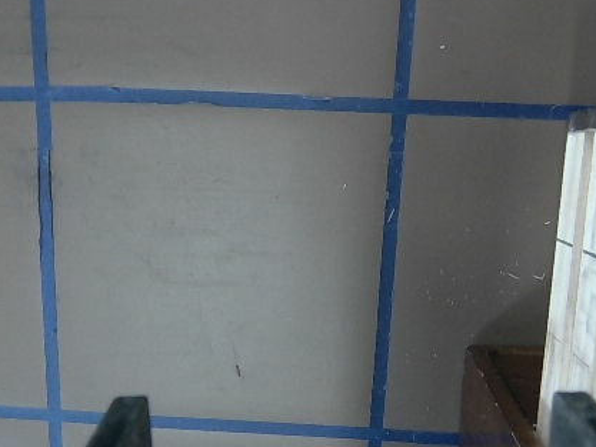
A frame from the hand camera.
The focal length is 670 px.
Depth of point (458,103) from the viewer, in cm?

~43.8cm

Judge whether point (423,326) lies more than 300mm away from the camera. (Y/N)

Y

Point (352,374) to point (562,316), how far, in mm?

~186mm

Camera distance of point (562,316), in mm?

~328mm

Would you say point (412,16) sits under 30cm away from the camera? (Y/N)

N

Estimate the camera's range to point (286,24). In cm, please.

~43.5cm

